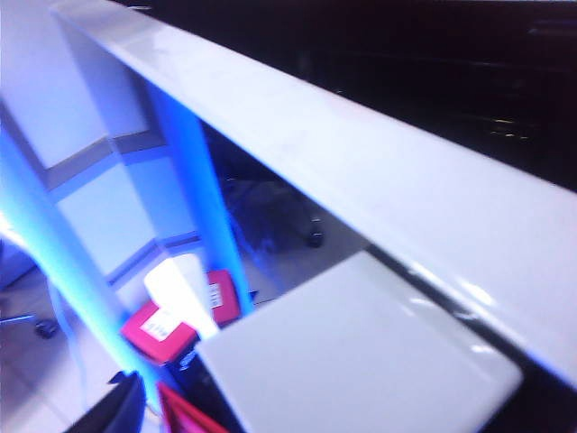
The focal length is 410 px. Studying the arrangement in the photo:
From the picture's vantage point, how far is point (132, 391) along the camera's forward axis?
9.5cm
